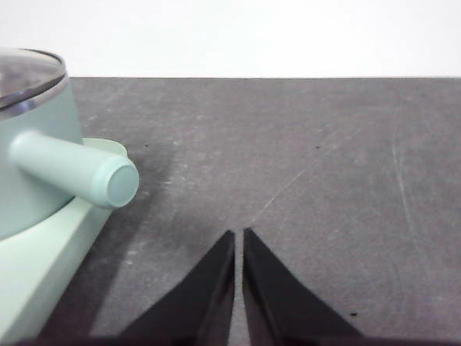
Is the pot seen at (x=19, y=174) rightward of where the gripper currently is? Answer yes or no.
No.

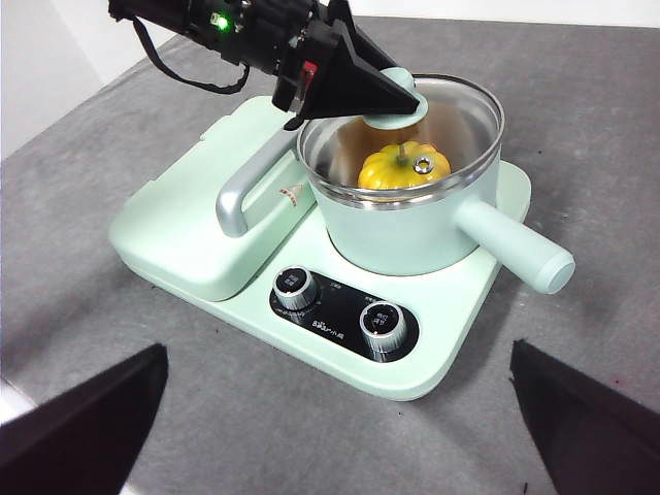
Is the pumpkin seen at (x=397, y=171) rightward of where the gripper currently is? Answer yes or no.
Yes.

